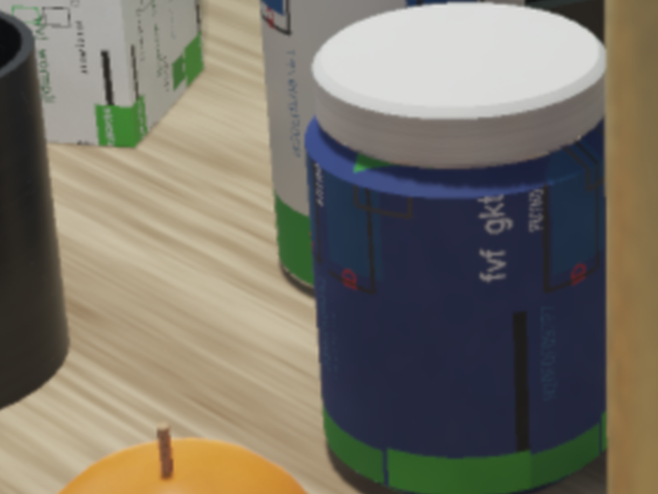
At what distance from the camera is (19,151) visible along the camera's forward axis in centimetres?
56.3

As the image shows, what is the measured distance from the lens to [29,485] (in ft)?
1.798

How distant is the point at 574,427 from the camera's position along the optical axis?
51.9 cm

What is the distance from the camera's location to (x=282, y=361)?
23.39 inches

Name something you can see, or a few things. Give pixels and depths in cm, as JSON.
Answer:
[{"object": "jar", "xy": [460, 249], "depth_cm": 48.9}]
